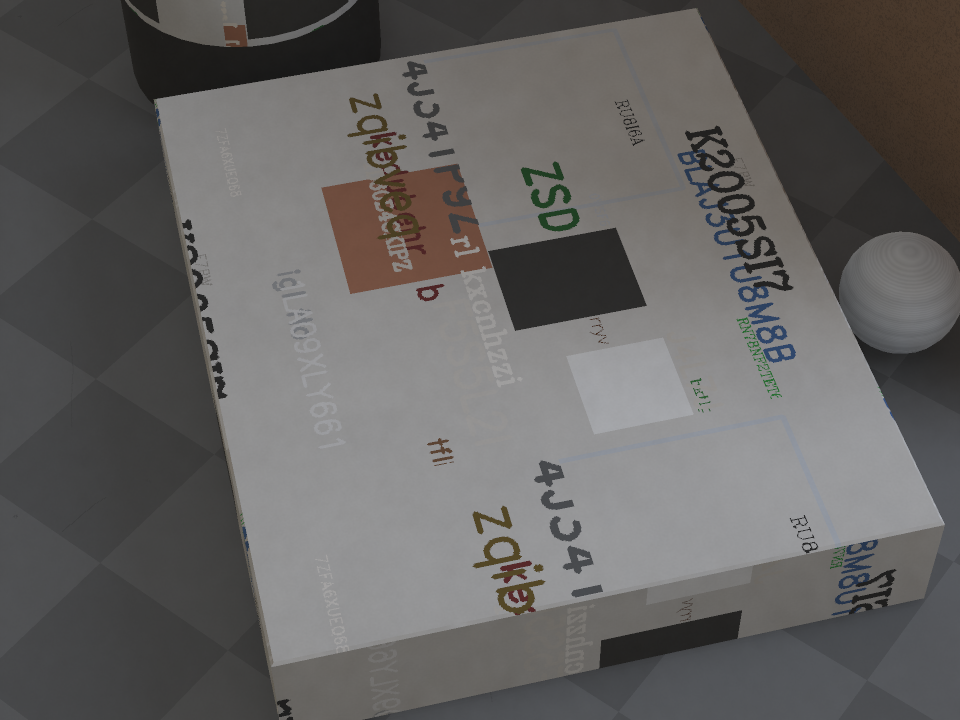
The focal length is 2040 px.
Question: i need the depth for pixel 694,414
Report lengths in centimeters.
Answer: roughly 56.9 centimeters

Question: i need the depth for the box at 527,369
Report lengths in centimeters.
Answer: roughly 58.0 centimeters

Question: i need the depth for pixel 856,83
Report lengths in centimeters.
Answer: roughly 68.4 centimeters

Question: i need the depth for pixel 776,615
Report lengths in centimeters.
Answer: roughly 55.9 centimeters

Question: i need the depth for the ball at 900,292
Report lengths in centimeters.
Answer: roughly 60.4 centimeters

